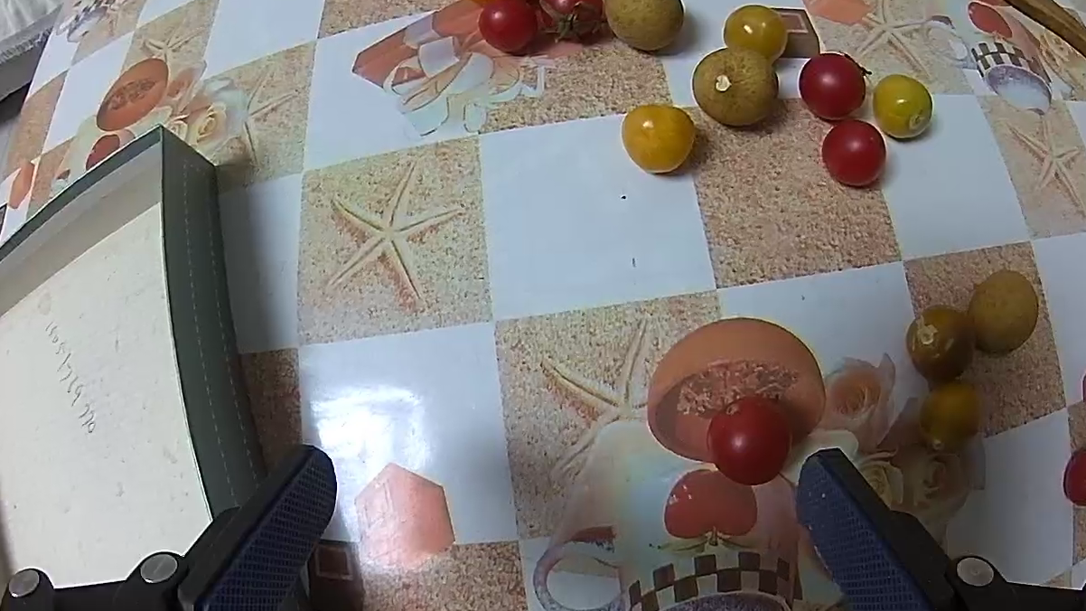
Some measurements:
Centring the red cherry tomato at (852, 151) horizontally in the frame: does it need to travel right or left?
left

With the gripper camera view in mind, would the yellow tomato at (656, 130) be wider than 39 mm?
no

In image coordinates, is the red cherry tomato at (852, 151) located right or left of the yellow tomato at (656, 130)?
right

